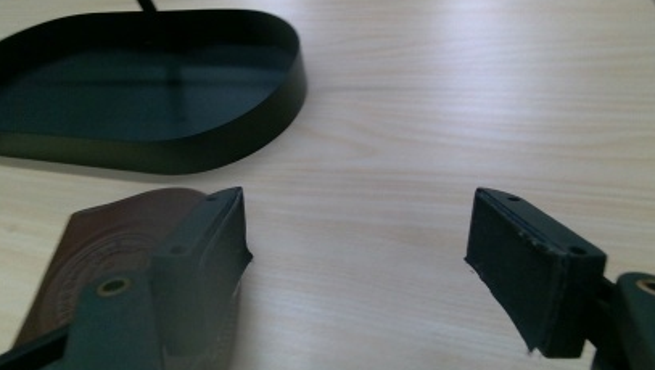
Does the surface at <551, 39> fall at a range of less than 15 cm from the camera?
no
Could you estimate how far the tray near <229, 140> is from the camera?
20.4 cm
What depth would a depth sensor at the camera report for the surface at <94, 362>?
4.7 cm
